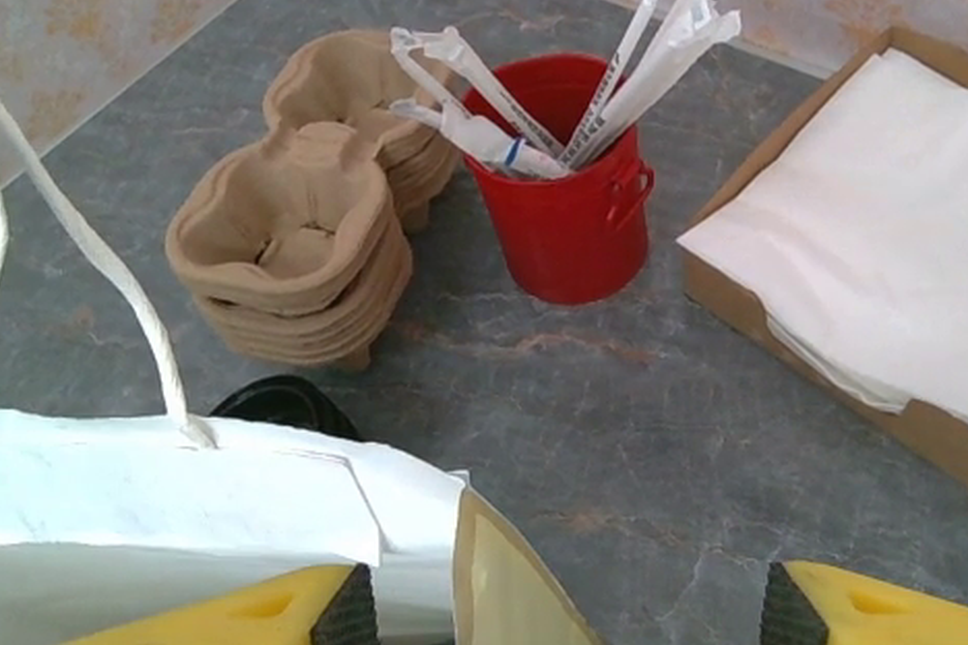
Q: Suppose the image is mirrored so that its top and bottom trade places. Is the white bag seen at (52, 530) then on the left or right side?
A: left
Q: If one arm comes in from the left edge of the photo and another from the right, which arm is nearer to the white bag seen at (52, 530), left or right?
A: left
